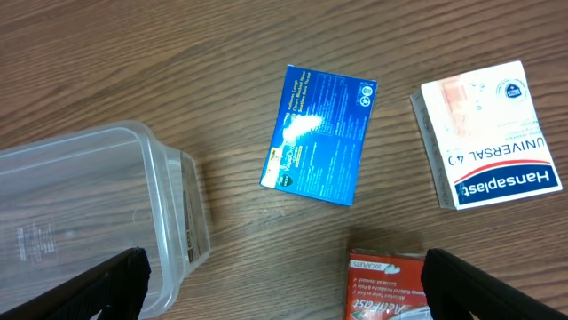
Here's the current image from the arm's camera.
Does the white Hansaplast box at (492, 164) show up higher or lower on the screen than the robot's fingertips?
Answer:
The white Hansaplast box at (492, 164) is higher in the image.
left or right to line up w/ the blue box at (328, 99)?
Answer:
It's right for the blue box at (328, 99).
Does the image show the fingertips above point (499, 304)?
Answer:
Yes.
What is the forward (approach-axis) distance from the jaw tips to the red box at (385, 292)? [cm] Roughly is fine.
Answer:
Still 9 cm.
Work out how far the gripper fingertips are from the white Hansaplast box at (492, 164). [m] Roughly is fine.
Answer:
Something like 0.21 m.
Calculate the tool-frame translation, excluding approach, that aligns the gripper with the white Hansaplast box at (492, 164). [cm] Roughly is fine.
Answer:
Shift 17 cm right and 3 cm down.
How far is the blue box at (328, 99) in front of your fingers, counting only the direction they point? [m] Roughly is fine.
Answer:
Approx. 0.18 m.
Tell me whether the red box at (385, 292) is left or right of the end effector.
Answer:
It's right for the red box at (385, 292).
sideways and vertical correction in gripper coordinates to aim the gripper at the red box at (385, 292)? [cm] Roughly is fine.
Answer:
Shift 8 cm right and 12 cm down.
